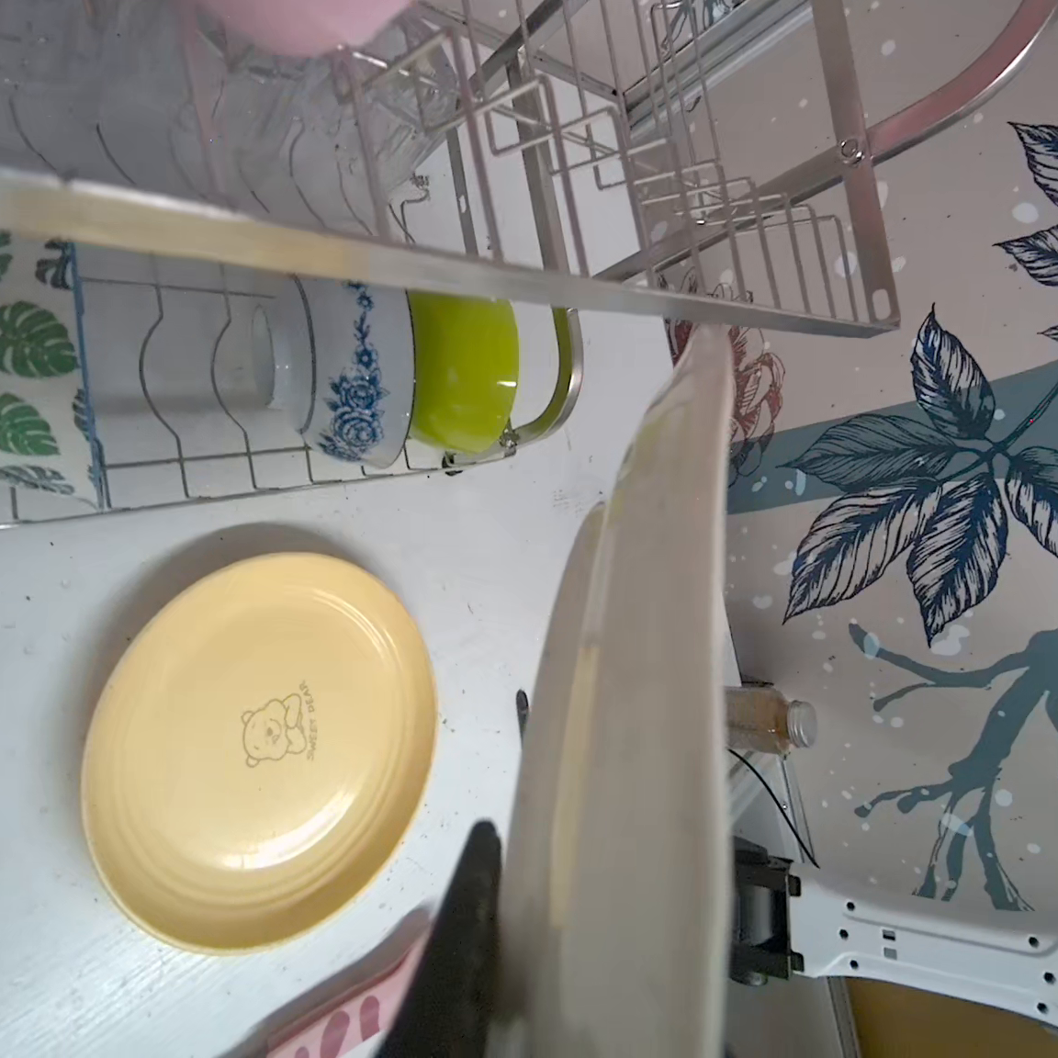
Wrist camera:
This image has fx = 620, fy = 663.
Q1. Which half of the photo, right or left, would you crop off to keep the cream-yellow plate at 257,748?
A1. right

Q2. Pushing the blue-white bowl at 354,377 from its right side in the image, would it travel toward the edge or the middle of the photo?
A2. the edge

